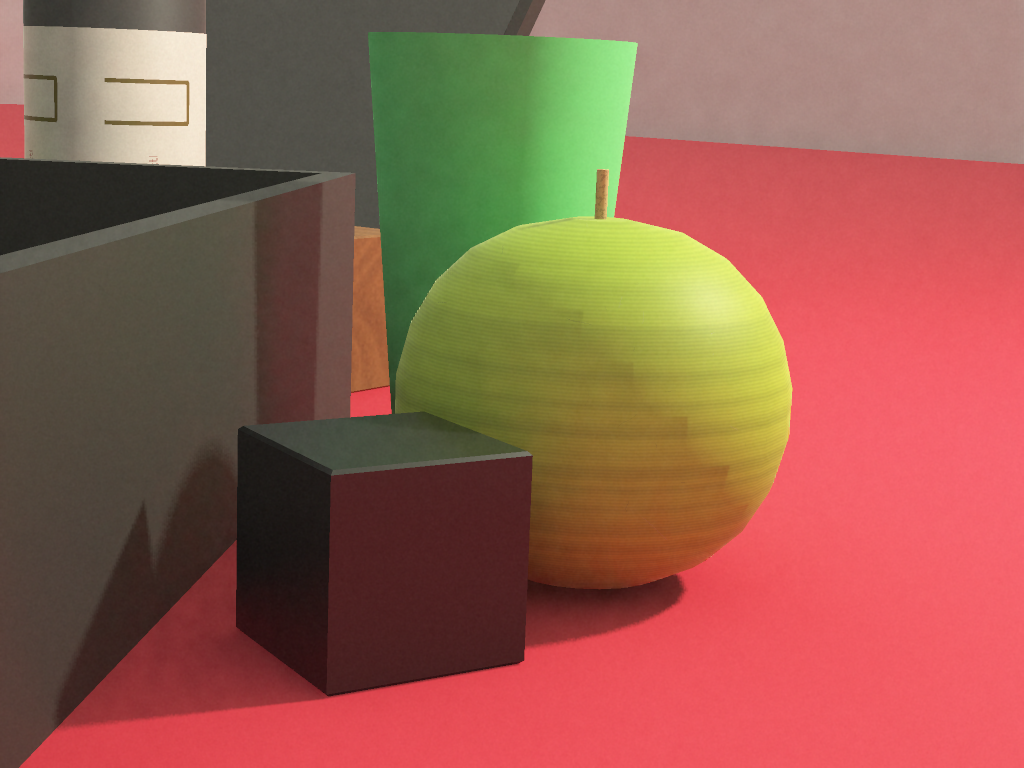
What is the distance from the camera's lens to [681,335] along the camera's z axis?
32.1 centimetres

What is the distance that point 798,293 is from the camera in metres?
0.88

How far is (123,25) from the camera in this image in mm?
543

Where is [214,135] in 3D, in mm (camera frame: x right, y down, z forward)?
(-177, -148, 1008)

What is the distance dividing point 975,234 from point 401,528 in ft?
3.55

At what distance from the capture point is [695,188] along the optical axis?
68.07 inches

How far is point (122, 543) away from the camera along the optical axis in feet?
0.98

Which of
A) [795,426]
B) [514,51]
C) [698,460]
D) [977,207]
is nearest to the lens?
[698,460]

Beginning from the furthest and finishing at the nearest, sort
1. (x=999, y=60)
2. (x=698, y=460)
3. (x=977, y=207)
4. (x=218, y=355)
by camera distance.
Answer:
(x=999, y=60), (x=977, y=207), (x=218, y=355), (x=698, y=460)

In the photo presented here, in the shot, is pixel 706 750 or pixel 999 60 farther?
pixel 999 60

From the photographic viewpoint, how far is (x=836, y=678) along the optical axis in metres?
0.31

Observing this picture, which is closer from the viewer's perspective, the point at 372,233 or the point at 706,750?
the point at 706,750

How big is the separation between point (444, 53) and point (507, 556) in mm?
135

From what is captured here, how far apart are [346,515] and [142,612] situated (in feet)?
0.18

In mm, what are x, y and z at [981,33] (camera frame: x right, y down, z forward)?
(754, -563, 2718)

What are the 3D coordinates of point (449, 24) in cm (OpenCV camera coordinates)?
(-3.4, -19.4, 91.4)

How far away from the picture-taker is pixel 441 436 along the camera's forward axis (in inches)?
12.20

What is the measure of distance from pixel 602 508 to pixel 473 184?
0.10m

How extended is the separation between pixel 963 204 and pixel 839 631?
1.38 meters

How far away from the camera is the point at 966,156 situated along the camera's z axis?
108.63 inches

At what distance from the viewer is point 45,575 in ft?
0.86

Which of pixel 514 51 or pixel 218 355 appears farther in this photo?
pixel 514 51

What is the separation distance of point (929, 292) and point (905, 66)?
202.8cm
